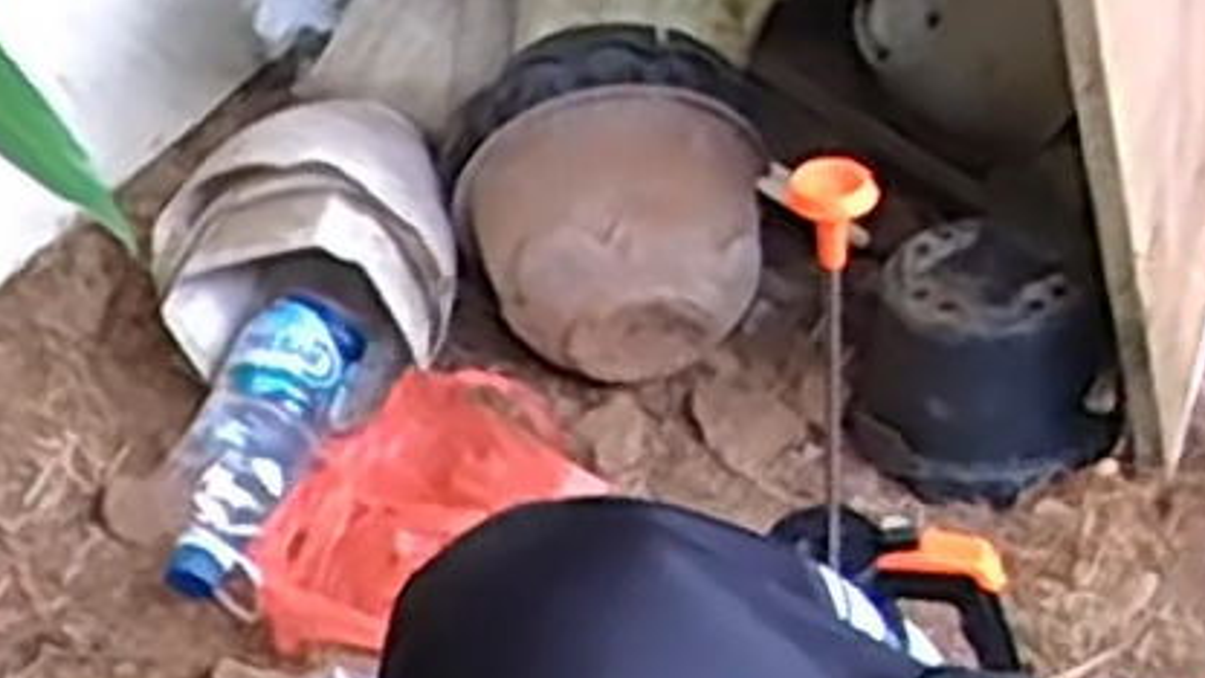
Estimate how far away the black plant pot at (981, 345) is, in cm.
119.8
